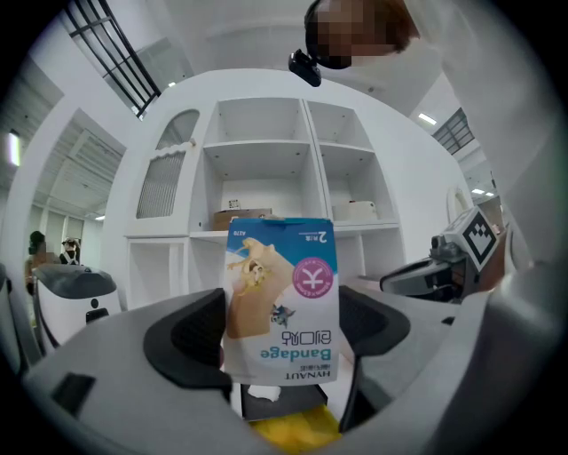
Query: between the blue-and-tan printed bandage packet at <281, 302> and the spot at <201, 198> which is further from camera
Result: The spot at <201, 198>, it's more distant.
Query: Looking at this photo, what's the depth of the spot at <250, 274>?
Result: 8.5 cm or so.
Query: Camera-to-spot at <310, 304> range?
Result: The depth is 7.7 cm.
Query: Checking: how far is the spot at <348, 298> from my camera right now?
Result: 7.0 cm, roughly.
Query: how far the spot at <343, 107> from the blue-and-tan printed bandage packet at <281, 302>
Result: Looks like 89.6 cm.
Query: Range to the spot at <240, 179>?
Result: The camera is 60.9 cm from the spot at <240, 179>.
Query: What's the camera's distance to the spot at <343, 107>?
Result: It's 54.2 cm away.
